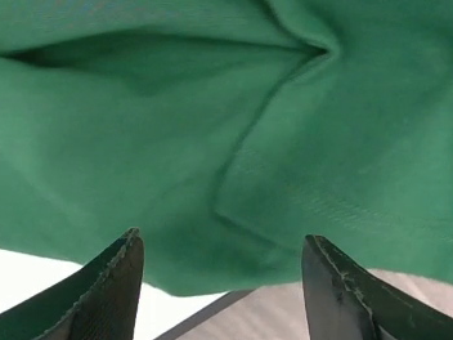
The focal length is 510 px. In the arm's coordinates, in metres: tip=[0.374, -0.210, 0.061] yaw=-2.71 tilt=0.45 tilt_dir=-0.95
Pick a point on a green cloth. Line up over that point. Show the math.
Green cloth: pixel (233, 62)
Spot straight below the gripper: (237, 190)
Gap right in the image ~ -0.002 m
Gap up in the image ~ 0.043 m
Image right, in the arm's axes = (cos(yaw), sin(yaw)) = (cos(-2.71), sin(-2.71)) = (-0.908, -0.418)
Image up, in the arm's axes = (-sin(yaw), cos(yaw)) = (0.418, -0.908)
Move = gap right * image right + gap up * image up = -0.002 * (-0.908, -0.418) + 0.043 * (0.418, -0.908) = (0.020, -0.038) m
New position = tip + move = (0.374, -0.210) + (0.020, -0.038) = (0.394, -0.248) m
Distance to move = sqrt(0.020**2 + (-0.038)**2) = 0.043 m
Lined up before the move (within 0.02 m)? 0.043 >= 0.02, so no
